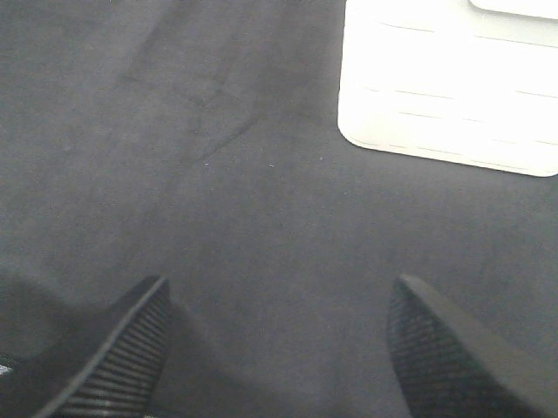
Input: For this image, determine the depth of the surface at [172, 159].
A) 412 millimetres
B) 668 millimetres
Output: A
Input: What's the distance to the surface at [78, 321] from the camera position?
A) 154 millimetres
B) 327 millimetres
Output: B
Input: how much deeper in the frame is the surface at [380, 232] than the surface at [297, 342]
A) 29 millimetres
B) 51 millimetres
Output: B
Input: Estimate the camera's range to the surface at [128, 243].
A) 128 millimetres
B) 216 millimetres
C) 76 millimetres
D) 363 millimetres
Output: D
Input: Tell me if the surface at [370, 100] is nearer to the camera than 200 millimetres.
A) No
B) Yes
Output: A
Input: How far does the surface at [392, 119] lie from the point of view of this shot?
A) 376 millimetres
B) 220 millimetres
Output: A
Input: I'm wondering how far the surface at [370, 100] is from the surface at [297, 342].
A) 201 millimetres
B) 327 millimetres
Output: A
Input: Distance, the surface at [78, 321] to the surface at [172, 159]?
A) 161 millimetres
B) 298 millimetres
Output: A
